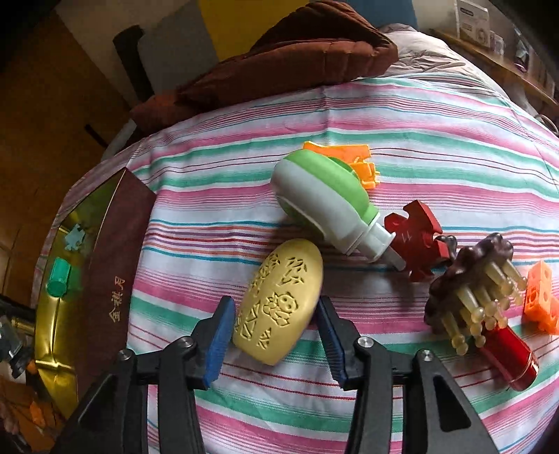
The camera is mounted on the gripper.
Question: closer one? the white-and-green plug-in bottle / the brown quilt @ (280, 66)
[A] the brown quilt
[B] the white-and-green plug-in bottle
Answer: B

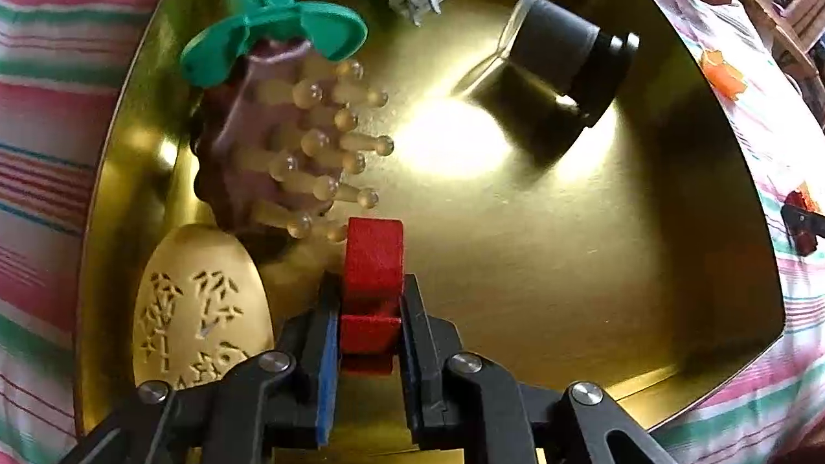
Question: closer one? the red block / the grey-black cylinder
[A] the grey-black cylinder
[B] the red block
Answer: B

